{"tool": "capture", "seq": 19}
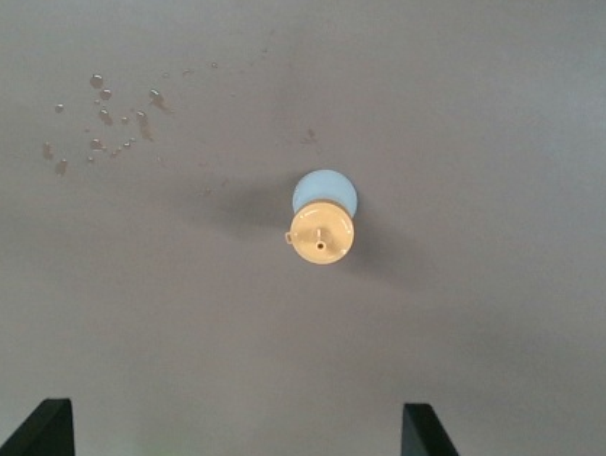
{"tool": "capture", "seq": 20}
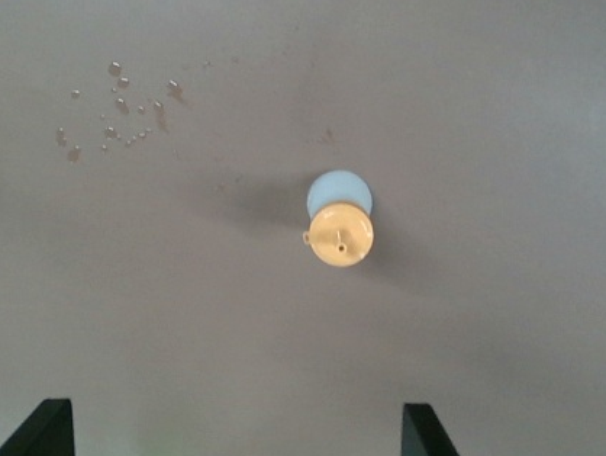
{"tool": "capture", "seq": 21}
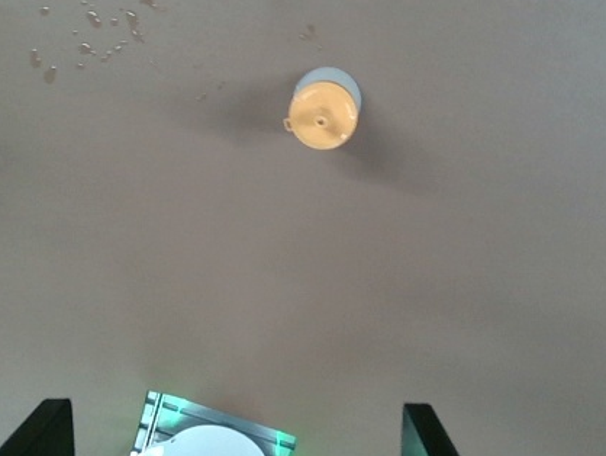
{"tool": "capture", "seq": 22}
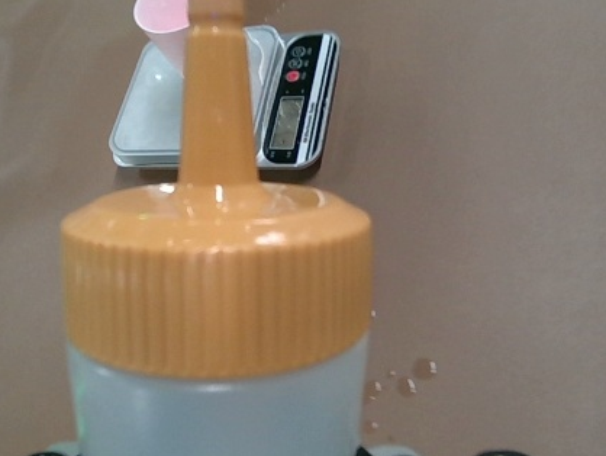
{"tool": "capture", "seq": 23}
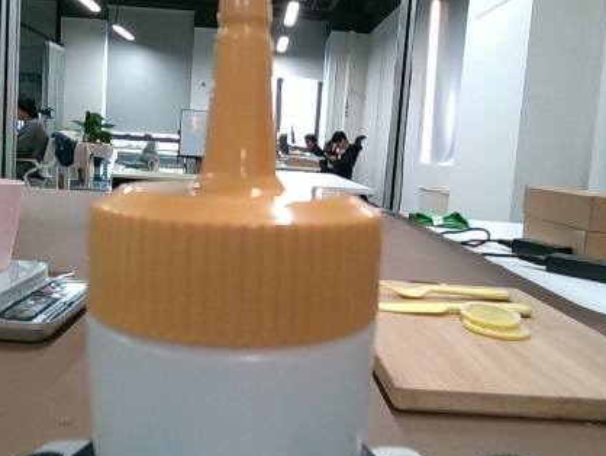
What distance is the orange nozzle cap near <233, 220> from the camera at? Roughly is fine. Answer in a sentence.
The range from the camera to the orange nozzle cap near <233, 220> is 9 cm.
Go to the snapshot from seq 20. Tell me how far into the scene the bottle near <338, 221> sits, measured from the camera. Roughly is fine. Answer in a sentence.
The image puts the bottle near <338, 221> at a depth of 46 cm.
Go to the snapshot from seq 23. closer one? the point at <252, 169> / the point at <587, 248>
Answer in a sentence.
Between the point at <252, 169> and the point at <587, 248>, the one closer to the camera is the point at <252, 169>.
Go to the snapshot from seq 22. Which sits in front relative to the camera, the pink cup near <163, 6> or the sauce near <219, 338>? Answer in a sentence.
Between the pink cup near <163, 6> and the sauce near <219, 338>, the one more in the foreground is the sauce.
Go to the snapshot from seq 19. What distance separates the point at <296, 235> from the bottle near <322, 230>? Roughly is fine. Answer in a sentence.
The point at <296, 235> and the bottle near <322, 230> are 2 cm apart.
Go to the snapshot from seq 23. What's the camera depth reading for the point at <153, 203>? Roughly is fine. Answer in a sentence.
The image puts the point at <153, 203> at a depth of 9 cm.
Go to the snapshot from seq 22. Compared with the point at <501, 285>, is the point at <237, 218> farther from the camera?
no
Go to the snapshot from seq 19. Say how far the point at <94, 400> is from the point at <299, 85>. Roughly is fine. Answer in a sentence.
Measured in 3D, the distance from the point at <94, 400> to the point at <299, 85> is 46 cm.
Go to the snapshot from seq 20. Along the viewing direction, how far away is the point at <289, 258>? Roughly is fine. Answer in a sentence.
Looking through the camera, the point at <289, 258> is about 64 cm away.
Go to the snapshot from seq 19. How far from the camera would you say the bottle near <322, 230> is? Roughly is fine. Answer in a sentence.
The distance between the lens and the bottle near <322, 230> is 46 cm.
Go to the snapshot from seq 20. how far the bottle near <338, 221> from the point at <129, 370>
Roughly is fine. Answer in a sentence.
A string stretched from the bottle near <338, 221> to the point at <129, 370> would measure 37 cm.
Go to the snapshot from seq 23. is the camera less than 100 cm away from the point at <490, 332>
yes
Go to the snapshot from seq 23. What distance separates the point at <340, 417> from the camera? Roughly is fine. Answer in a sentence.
Looking through the camera, the point at <340, 417> is about 10 cm away.
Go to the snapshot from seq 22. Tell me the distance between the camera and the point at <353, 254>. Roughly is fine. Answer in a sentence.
In camera coordinates, the point at <353, 254> has a depth of 21 cm.
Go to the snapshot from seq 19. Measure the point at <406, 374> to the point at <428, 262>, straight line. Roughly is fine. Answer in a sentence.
The distance of the point at <406, 374> from the point at <428, 262> is about 14 cm.
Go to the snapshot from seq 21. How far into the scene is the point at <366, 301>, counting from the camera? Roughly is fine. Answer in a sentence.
The depth at the point at <366, 301> is 65 cm.
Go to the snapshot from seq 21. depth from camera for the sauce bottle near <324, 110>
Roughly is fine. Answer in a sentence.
The estimated depth of the sauce bottle near <324, 110> from the camera is 43 cm.
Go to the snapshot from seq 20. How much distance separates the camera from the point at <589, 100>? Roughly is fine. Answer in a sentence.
The z-distance from the camera to the point at <589, 100> is 59 cm.
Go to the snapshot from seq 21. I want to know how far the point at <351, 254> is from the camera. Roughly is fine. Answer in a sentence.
The image puts the point at <351, 254> at a depth of 64 cm.
